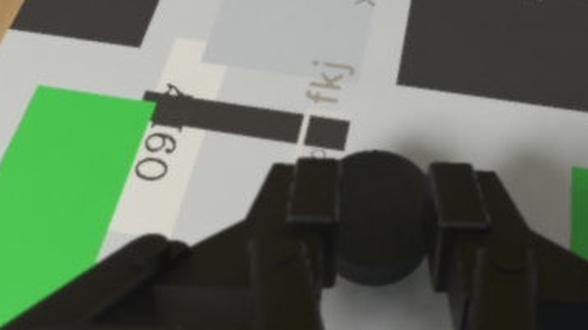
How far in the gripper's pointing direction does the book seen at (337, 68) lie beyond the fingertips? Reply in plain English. Around 42 millimetres to go.
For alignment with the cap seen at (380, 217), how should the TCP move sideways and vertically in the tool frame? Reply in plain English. 0 millimetres to the left and 8 millimetres down should do it.
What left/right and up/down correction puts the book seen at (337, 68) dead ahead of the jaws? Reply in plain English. 9 millimetres to the left and 4 millimetres up.
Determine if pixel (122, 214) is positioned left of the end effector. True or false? true
